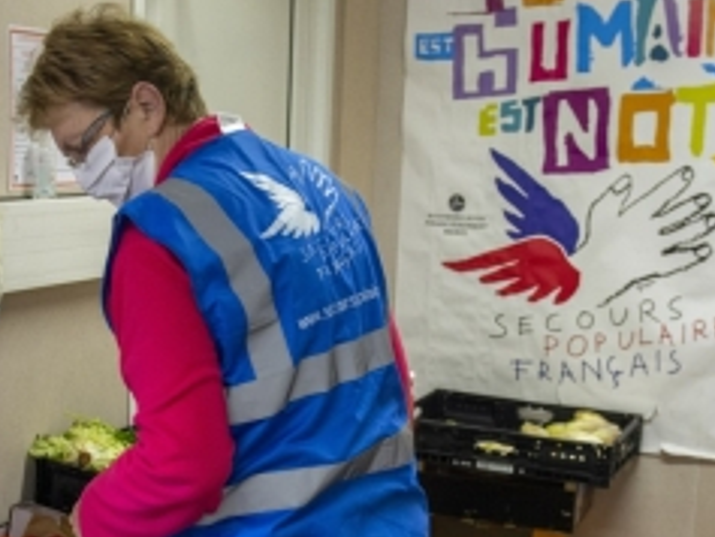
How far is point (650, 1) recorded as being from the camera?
4.05 m

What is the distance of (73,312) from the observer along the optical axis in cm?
313

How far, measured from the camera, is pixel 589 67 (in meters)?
4.11

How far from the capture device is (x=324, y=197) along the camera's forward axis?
210 cm

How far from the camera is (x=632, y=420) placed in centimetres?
403

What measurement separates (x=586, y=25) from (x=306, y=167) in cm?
217

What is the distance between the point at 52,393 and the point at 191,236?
133 centimetres

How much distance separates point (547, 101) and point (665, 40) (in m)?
0.36

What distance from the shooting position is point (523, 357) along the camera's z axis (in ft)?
13.9

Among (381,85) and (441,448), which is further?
(381,85)

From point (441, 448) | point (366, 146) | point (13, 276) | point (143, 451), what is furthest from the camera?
point (366, 146)

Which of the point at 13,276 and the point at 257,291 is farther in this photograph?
the point at 13,276

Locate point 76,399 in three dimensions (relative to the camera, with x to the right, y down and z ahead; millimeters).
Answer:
(-635, 296, 3169)

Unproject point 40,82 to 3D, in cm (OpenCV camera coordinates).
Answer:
(-46, -27, 209)

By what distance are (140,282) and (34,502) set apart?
1.26 metres

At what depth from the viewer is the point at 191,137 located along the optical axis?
206cm

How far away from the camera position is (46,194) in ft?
9.91

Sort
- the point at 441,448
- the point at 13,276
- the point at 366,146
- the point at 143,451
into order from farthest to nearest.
the point at 366,146
the point at 441,448
the point at 13,276
the point at 143,451

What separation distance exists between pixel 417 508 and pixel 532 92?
2.26 m

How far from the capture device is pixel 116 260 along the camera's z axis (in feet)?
6.26

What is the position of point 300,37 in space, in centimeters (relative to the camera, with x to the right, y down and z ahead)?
(-17, -67, 421)

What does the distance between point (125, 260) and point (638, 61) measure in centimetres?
249

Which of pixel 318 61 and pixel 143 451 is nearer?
pixel 143 451
